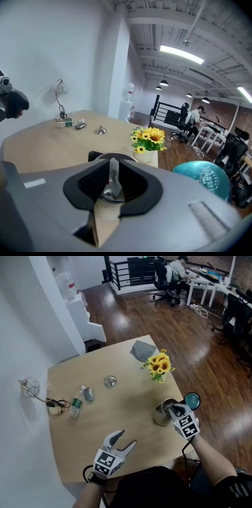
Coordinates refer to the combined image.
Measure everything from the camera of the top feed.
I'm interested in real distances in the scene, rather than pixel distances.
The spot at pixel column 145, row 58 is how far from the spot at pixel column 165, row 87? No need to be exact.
2.9 m.
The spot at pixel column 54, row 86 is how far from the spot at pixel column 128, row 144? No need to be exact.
0.9 m.
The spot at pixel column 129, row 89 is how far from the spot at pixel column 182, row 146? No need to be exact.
2.3 m.
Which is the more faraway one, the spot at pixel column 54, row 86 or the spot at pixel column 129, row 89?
The spot at pixel column 129, row 89.
